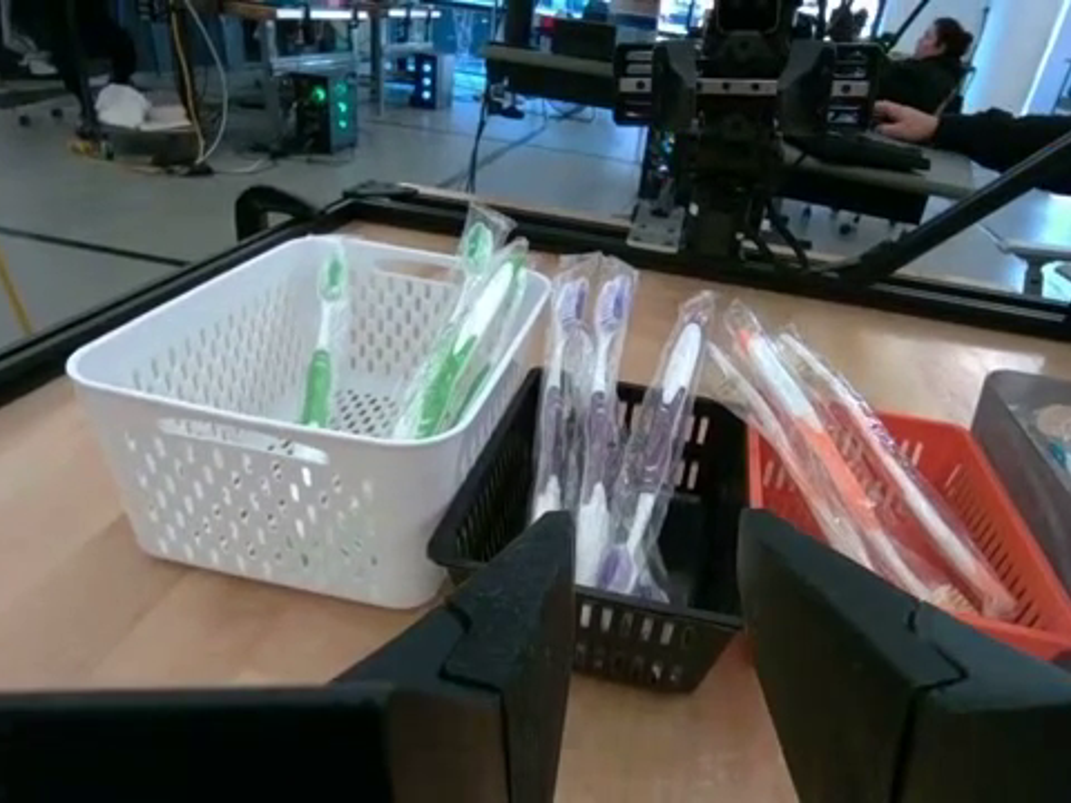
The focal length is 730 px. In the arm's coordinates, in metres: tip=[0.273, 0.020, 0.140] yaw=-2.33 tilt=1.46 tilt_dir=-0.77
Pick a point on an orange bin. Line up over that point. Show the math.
Orange bin: pixel (1049, 632)
Where the gripper would land: below the picture
Gap right in the picture ≈ 0.154 m
Gap up in the picture ≈ 0.089 m
Picture right, in the arm's axes = (cos(yaw), sin(yaw)) = (cos(-2.33), sin(-2.33)) = (-0.688, -0.725)
Picture up, in the arm's axes = (-sin(yaw), cos(yaw)) = (0.725, -0.688)
Move = gap right × picture right + gap up × picture up = 0.154 × (-0.688, -0.725) + 0.089 × (0.725, -0.688) = (-0.041, -0.173) m
Goal = tip + move = (0.273, 0.020) + (-0.041, -0.173) = (0.232, -0.153) m
Distance to move = √((-0.041)² + (-0.173)²) = 0.178 m
Already lined up (within 0.02 m)? 0.178 ≥ 0.02, so no
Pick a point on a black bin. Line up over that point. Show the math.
Black bin: pixel (652, 645)
Where the gripper would land: below the picture
Gap right in the picture ≈ 0.026 m
Gap up in the picture ≈ 0.093 m
Picture right, in the arm's axes = (cos(yaw), sin(yaw)) = (cos(-2.33), sin(-2.33)) = (-0.688, -0.725)
Picture up, in the arm's axes = (-sin(yaw), cos(yaw)) = (0.725, -0.688)
Move = gap right × picture right + gap up × picture up = 0.026 × (-0.688, -0.725) + 0.093 × (0.725, -0.688) = (0.050, -0.083) m
Goal = tip + move = (0.273, 0.020) + (0.050, -0.083) = (0.323, -0.063) m
Distance to move = √(0.050² + (-0.083)²) = 0.097 m
Already lined up (within 0.02 m)? 0.097 ≥ 0.02, so no
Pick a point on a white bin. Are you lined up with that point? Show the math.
White bin: pixel (271, 500)
Where the gripper would land: below the picture
Gap right in the picture ≈ -0.111 m
Gap up in the picture ≈ 0.122 m
Picture right, in the arm's axes = (cos(yaw), sin(yaw)) = (cos(-2.33), sin(-2.33)) = (-0.688, -0.725)
Picture up, in the arm's axes = (-sin(yaw), cos(yaw)) = (0.725, -0.688)
Move = gap right × picture right + gap up × picture up = -0.111 × (-0.688, -0.725) + 0.122 × (0.725, -0.688) = (0.165, -0.003) m
Goal = tip + move = (0.273, 0.020) + (0.165, -0.003) = (0.438, 0.017) m
Distance to move = √(0.165² + (-0.003)²) = 0.165 m
Lined up (within 0.02 m)? 0.165 ≥ 0.02, so no
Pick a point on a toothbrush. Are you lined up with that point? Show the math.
Toothbrush: pixel (335, 271)
Where the gripper would land: below the picture
Gap right in the picture ≈ -0.139 m
Gap up in the picture ≈ 0.287 m
Picture right, in the arm's axes = (cos(yaw), sin(yaw)) = (cos(-2.33), sin(-2.33)) = (-0.688, -0.725)
Picture up, in the arm's axes = (-sin(yaw), cos(yaw)) = (0.725, -0.688)
Move = gap right × picture right + gap up × picture up = -0.139 × (-0.688, -0.725) + 0.287 × (0.725, -0.688) = (0.304, -0.097) m
Goal = tip + move = (0.273, 0.020) + (0.304, -0.097) = (0.577, -0.077) m
Distance to move = √(0.304² + (-0.097)²) = 0.319 m
Lined up (within 0.02 m)? 0.319 ≥ 0.02, so no
